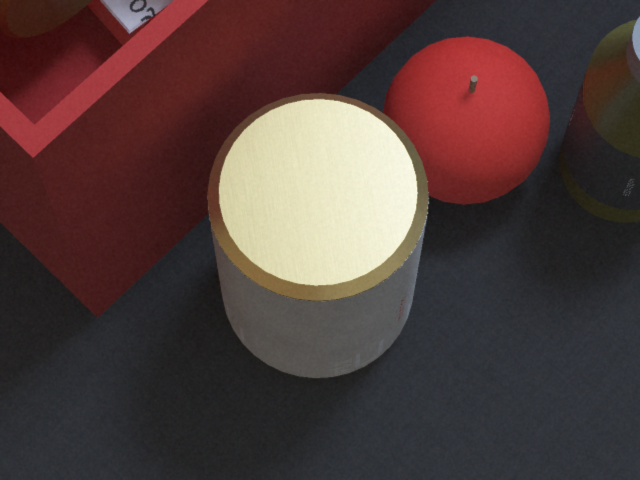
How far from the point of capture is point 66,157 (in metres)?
0.56

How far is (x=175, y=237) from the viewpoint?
707mm

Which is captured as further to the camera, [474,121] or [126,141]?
[474,121]

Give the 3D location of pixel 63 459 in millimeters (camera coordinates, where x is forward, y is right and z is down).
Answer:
(687, -97, 83)

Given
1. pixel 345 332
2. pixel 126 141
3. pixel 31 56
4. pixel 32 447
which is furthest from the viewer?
pixel 31 56

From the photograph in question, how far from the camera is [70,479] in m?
0.68

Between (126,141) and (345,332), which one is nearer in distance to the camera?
(126,141)

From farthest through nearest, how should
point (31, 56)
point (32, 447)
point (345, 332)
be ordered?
point (31, 56), point (32, 447), point (345, 332)

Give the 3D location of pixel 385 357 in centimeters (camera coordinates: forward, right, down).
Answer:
(70.0, 2.5, 4.5)

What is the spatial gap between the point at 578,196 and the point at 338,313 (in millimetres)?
146

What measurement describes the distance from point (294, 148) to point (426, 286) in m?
0.12

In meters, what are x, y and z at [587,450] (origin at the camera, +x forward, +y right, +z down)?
(0.688, 0.101, 0.080)

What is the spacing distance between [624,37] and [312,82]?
126 millimetres

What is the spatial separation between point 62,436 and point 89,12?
0.18m

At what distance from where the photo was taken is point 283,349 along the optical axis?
0.66 m

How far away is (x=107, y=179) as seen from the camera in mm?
605

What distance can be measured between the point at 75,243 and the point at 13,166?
49 mm

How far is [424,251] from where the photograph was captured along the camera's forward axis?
714mm

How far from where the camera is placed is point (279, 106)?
61.4 cm

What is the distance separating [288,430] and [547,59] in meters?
0.19

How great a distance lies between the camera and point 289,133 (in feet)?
2.00

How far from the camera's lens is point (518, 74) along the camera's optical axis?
0.68m
